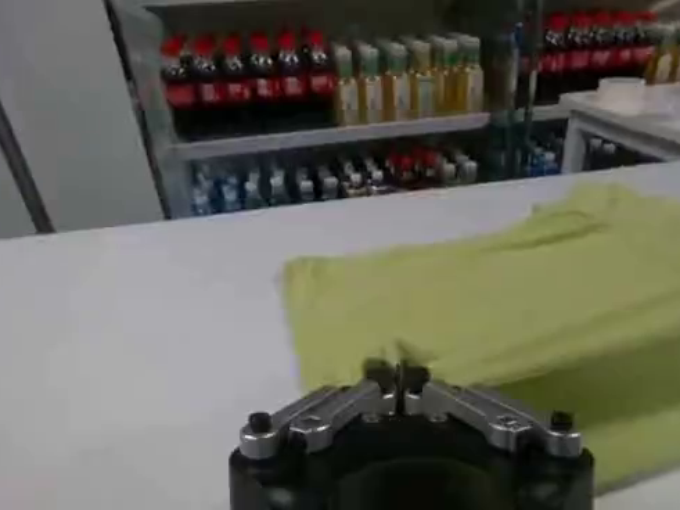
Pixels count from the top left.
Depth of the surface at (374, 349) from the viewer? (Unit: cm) 33.4 cm
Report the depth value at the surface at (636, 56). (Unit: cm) 130.9 cm
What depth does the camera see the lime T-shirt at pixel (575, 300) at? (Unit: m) 0.363 m
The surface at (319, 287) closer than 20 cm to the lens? No
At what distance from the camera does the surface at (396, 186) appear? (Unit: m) 1.364 m
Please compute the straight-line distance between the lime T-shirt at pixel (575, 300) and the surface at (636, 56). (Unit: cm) 133.1 cm
